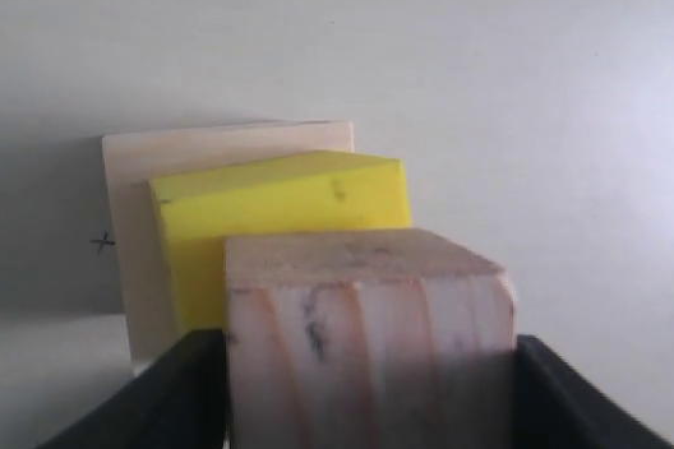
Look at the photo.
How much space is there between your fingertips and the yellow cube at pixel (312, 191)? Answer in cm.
5 cm
